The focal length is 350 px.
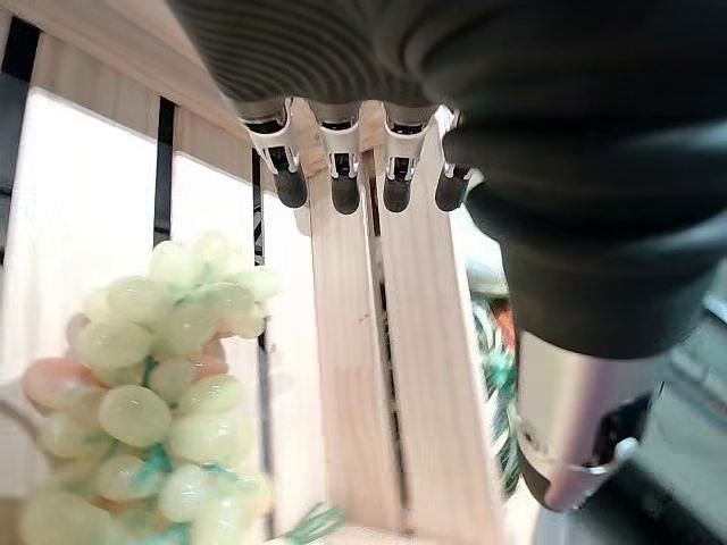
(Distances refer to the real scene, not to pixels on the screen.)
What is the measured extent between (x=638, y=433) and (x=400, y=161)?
0.12m

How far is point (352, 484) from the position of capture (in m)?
0.28

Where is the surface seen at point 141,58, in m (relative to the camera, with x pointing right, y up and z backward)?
(-0.129, 0.132, -0.199)

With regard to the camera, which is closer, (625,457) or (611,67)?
(611,67)

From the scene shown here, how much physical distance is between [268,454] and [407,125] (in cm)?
22.4

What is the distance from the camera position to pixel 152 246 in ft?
0.63

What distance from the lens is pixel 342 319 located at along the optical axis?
0.990 feet

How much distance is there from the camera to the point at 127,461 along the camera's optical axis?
14.1 centimetres

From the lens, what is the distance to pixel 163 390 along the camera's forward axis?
156mm

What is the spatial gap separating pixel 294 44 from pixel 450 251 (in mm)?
203

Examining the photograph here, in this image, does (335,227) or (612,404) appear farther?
(335,227)

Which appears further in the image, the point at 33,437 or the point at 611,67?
the point at 33,437

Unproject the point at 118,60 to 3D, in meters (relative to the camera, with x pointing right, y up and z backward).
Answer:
(-0.138, 0.128, -0.194)

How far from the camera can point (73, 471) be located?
137 millimetres

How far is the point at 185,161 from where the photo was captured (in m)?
0.23

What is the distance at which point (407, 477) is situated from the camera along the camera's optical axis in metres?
0.26

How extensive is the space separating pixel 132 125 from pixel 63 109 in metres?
0.03

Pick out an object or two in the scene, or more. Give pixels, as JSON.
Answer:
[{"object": "green grapes", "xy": [159, 387]}]
